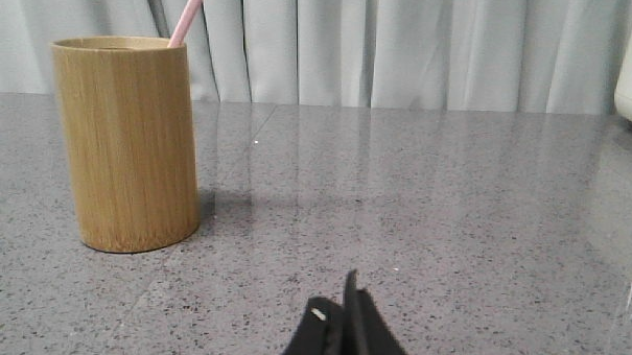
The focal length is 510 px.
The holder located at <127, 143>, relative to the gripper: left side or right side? Left.
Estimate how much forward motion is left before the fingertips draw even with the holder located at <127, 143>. 8.1 inches.
